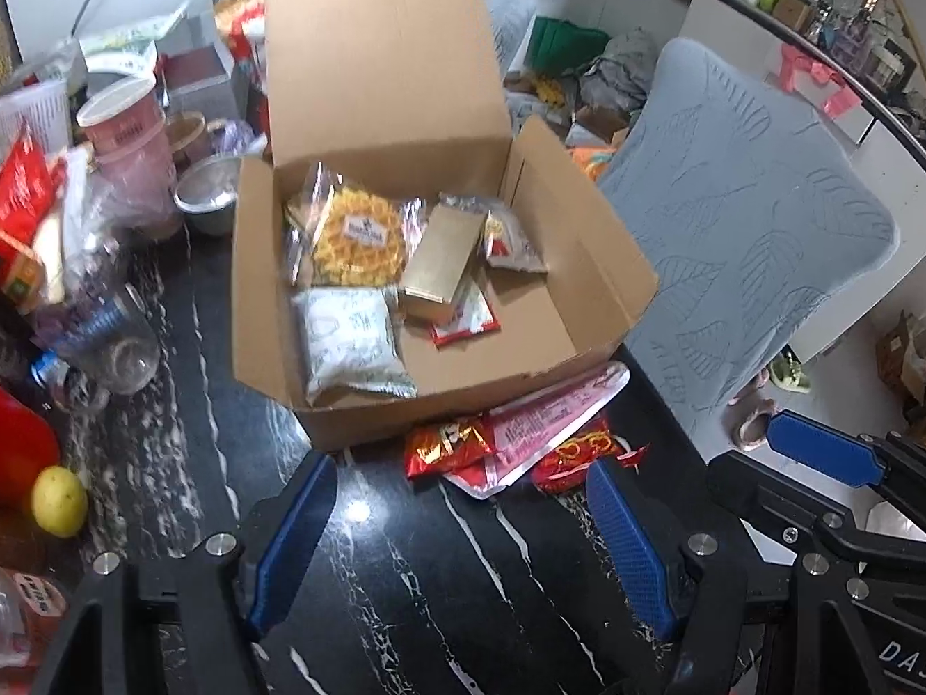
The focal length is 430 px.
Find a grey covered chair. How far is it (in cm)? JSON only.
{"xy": [738, 235], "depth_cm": 49.6}
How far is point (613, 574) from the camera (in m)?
0.274
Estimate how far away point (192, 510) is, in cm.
26.1
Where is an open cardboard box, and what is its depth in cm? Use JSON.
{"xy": [348, 82], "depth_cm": 32.7}
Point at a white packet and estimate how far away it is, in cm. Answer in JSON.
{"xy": [348, 336], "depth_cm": 29.6}
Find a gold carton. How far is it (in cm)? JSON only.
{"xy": [446, 253], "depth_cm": 34.0}
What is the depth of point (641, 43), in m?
1.433
